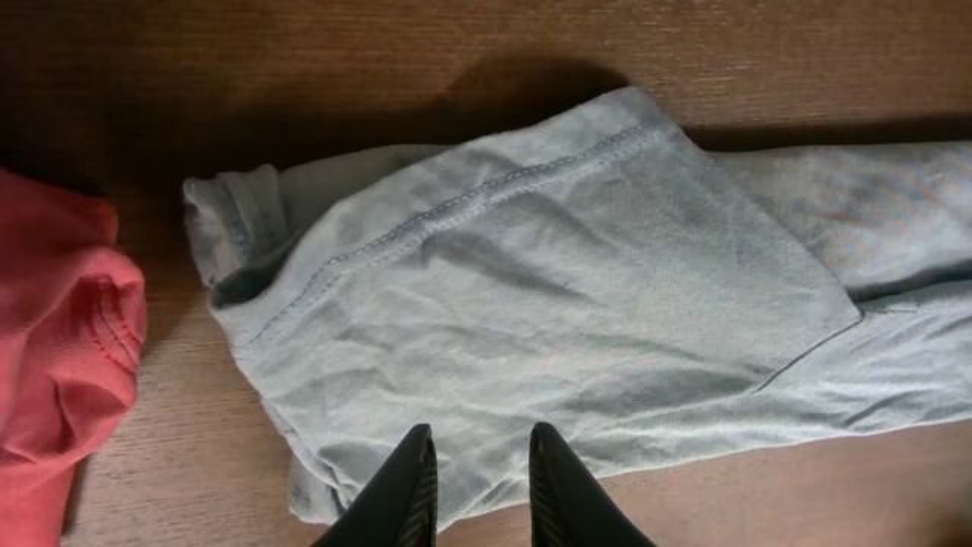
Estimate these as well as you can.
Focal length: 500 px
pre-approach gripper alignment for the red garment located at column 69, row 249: left: 9.3 cm; up: 2.9 cm
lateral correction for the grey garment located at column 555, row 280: right
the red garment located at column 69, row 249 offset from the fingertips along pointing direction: 3.0 cm
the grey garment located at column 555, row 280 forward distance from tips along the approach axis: 9.4 cm
